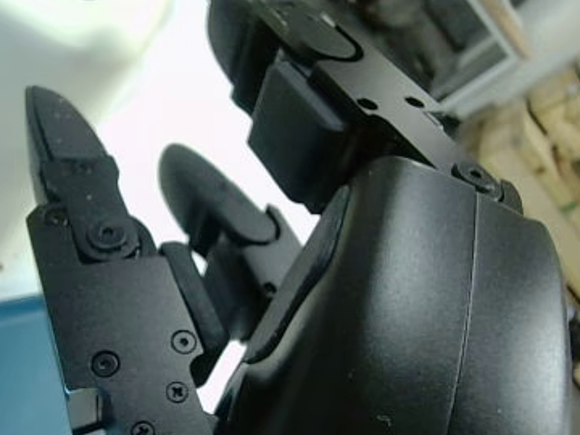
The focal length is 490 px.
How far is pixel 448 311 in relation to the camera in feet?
0.214

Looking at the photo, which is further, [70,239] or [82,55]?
[82,55]

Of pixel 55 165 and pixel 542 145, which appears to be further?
pixel 542 145

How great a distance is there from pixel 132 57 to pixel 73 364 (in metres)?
0.119

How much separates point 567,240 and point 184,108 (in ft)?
9.898

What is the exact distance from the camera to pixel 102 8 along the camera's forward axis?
0.488 ft

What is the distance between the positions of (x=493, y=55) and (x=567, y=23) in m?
0.572

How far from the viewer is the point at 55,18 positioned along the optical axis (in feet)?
0.436

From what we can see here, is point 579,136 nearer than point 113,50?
No

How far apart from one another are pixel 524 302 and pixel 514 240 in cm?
1.1

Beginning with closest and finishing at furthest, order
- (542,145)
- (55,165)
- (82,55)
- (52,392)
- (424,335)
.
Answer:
(424,335) → (55,165) → (82,55) → (52,392) → (542,145)

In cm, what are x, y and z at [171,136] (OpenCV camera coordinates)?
(-10.0, -6.8, 41.1)

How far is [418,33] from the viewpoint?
3.113 metres

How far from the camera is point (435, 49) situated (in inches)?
122.85

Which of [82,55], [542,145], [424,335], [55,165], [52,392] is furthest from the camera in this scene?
[542,145]

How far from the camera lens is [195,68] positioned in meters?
0.488

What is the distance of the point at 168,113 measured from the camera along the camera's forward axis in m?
0.424

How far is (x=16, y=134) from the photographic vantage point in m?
0.154

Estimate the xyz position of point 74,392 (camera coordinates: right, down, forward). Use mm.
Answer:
(-31, 25, 65)

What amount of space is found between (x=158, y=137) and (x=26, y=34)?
0.895ft

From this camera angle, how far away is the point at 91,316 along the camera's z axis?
72 mm

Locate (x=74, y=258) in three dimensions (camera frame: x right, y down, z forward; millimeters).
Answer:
(-36, 7, 77)

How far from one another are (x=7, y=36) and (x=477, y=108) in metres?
3.352
